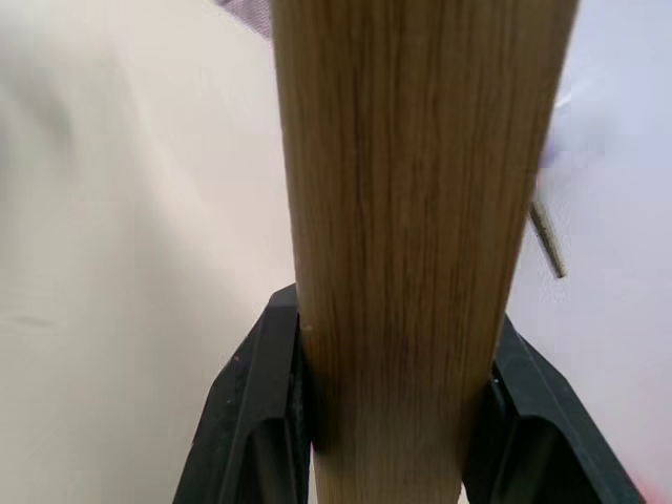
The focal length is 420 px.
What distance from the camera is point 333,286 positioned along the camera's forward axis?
57 millimetres

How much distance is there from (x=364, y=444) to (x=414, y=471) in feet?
0.037

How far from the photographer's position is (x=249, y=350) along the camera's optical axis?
0.067 m

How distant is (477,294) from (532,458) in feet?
0.085

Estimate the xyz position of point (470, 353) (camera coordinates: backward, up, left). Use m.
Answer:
(-0.061, -0.015, -0.021)

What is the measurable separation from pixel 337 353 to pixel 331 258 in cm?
1.6

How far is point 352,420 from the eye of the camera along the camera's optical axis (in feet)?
0.220

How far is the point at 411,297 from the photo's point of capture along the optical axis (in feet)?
0.185

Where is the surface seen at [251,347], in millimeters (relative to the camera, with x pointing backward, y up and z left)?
(-68, -16, 13)

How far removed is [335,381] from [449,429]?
0.067 ft

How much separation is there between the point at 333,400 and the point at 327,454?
1.4cm

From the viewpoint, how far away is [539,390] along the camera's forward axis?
61 millimetres

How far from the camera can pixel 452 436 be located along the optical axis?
67 millimetres

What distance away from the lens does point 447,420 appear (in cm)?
6.6

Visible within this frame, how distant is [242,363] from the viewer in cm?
6.5

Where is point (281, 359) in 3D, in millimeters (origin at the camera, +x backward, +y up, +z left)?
(-64, -17, 8)

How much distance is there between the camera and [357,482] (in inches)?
2.94
